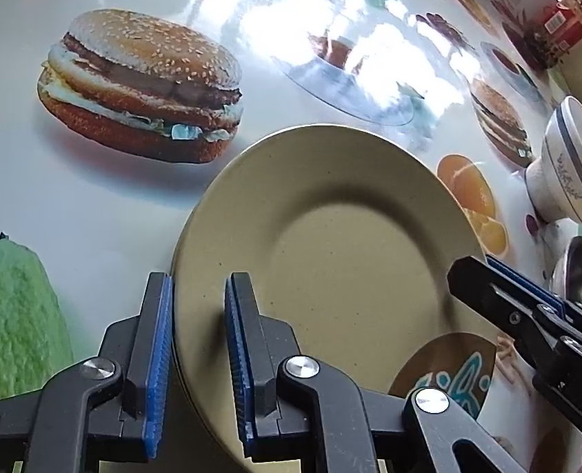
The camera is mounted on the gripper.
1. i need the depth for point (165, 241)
6.1 in
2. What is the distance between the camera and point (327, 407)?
2.9 in
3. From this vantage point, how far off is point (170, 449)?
5.2 in
